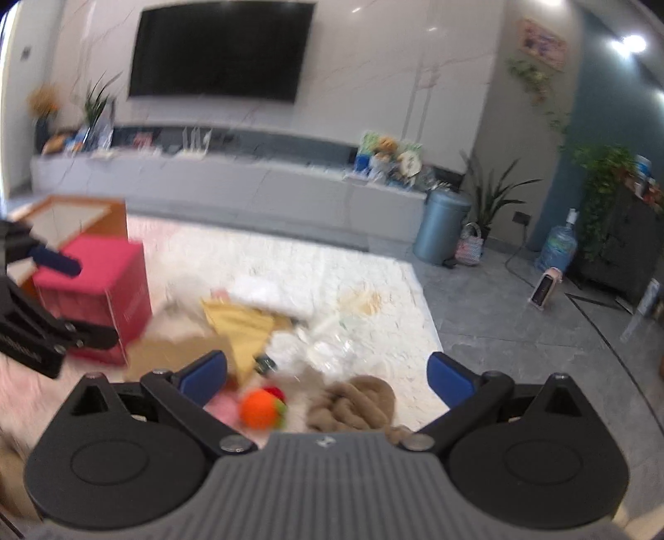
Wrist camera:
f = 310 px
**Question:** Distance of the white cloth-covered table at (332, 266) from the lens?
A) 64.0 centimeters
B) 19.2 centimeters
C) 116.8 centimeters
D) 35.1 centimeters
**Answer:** A) 64.0 centimeters

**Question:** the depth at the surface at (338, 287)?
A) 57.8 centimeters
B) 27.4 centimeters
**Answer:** A) 57.8 centimeters

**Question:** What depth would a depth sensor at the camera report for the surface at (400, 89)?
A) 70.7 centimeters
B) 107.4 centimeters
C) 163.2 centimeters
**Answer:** C) 163.2 centimeters

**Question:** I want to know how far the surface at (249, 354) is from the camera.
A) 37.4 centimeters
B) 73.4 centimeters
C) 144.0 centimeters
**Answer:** A) 37.4 centimeters

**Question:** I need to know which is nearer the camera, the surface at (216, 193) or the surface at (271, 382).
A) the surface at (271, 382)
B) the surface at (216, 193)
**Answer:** A) the surface at (271, 382)

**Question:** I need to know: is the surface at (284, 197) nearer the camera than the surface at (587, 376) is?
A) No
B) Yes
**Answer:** A) No

